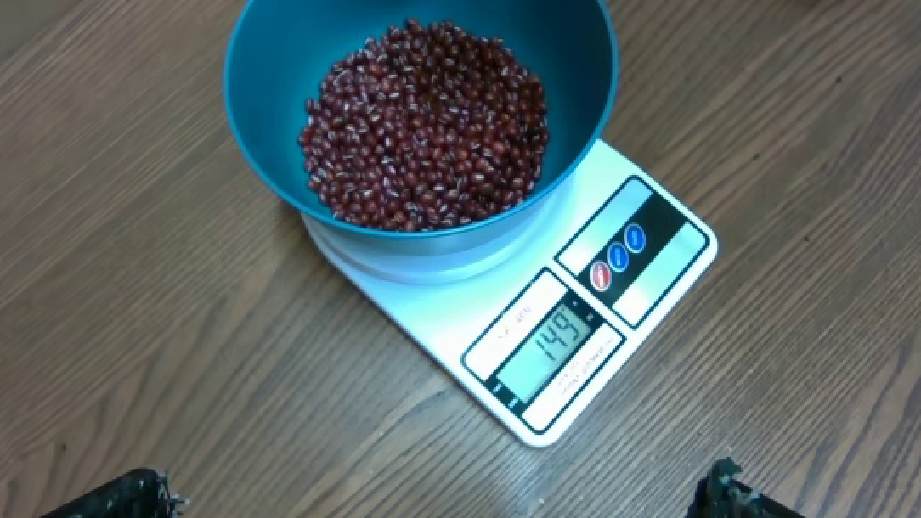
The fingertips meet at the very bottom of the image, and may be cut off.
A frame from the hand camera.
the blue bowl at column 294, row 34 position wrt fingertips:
Left by 3 in, then up by 3 in, then forward by 9 in
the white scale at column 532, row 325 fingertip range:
8 in
